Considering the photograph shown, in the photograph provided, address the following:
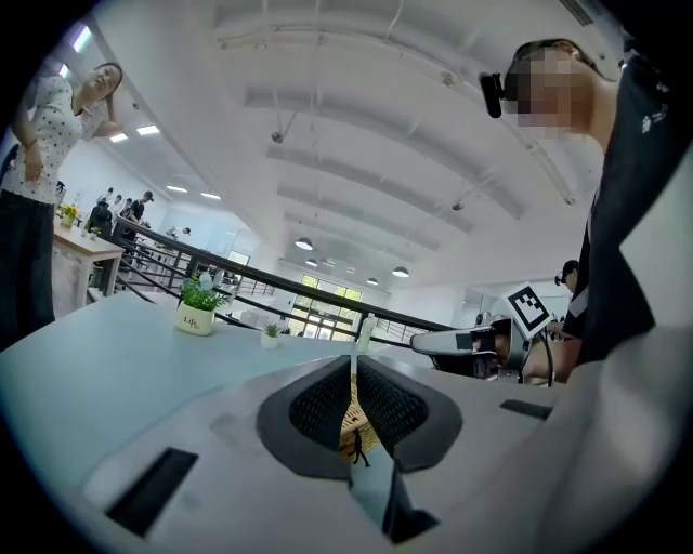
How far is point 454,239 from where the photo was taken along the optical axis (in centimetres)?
436.5

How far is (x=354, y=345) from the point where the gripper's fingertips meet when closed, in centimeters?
90.0

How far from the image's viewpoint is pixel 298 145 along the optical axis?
2.843m

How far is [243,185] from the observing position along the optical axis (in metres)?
2.992

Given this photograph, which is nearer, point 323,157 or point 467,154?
point 467,154

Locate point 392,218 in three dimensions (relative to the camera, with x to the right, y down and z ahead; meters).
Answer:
(1.233, -1.676, 4.486)

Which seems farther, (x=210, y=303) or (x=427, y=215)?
(x=427, y=215)

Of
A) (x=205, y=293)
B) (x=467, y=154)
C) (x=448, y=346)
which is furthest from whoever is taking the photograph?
(x=467, y=154)

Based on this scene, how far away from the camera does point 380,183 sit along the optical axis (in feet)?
11.328

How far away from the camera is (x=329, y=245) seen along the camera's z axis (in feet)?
21.397

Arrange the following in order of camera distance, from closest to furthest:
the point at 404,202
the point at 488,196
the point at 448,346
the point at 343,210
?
the point at 448,346 → the point at 488,196 → the point at 404,202 → the point at 343,210

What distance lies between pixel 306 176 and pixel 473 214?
4189 mm

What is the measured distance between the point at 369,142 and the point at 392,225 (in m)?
2.615

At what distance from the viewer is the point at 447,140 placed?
6.276 feet

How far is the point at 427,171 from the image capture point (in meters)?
2.714

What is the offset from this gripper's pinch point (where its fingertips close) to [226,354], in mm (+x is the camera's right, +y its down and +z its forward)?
(-334, 155, 243)

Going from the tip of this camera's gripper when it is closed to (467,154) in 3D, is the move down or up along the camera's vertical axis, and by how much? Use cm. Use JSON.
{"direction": "up", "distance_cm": 207.4}

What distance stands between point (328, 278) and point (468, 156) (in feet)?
20.075

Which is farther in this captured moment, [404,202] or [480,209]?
[404,202]

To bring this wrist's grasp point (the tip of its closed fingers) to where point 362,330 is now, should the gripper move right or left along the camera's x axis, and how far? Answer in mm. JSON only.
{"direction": "right", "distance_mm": 61}

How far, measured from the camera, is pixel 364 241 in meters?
5.957

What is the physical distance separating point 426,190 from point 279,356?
3.974 meters

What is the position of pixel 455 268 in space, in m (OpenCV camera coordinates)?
(3.057, -0.211, 4.271)

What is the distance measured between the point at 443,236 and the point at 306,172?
13.644 ft

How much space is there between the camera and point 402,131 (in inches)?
79.39

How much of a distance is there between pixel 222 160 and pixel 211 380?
3.556 meters

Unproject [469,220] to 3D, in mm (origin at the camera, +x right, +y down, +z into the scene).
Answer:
(2972, -1394, 3431)
